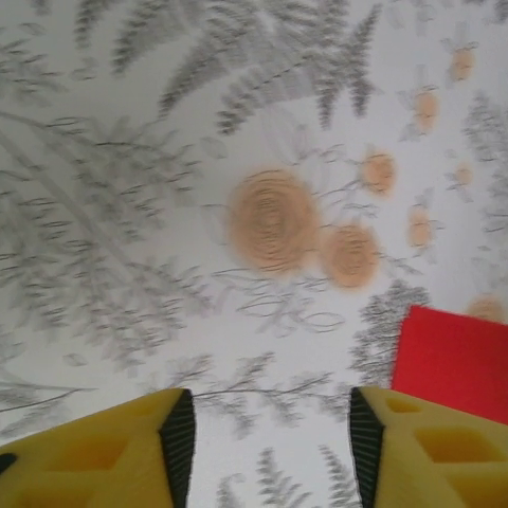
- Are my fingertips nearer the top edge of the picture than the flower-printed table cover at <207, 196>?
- No.
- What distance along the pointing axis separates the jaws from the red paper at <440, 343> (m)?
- About 0.098 m.
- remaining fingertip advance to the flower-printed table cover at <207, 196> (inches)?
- About 2.8 in.
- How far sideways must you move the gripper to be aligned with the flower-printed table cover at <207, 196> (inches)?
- Left by 0.9 in.
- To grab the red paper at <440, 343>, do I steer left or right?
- Right.
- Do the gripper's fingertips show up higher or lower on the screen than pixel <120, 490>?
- Higher.
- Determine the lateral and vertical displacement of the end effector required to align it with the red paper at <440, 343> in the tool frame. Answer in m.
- Right by 0.087 m / down by 0.059 m.
